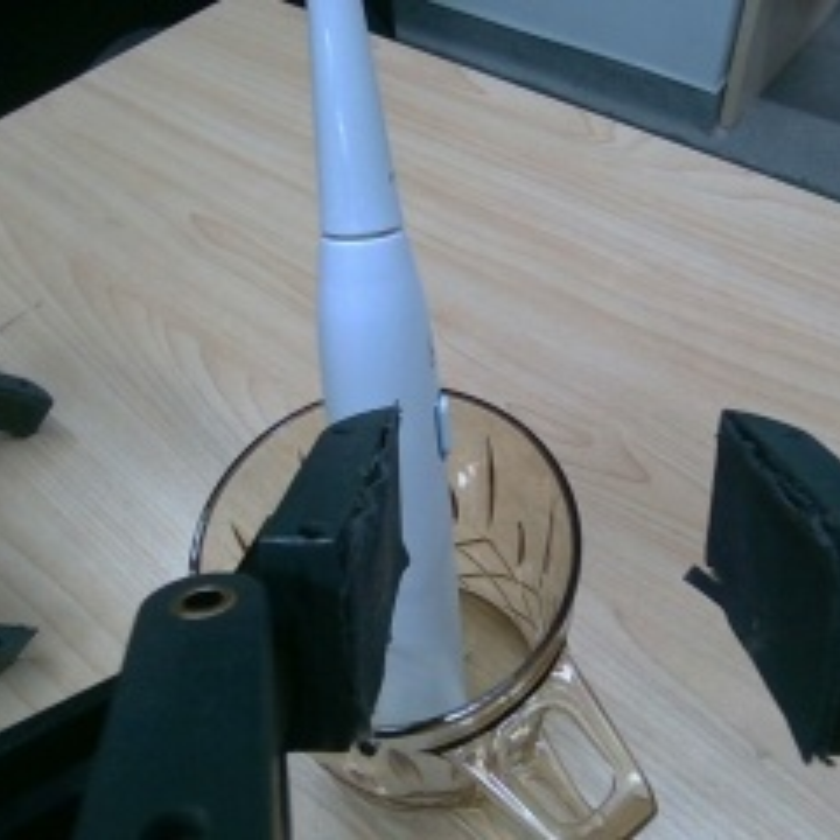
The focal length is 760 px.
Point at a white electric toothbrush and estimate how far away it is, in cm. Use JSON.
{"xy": [365, 299], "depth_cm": 14.1}
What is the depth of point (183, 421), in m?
0.294
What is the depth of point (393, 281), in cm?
14.2
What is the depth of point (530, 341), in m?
0.315
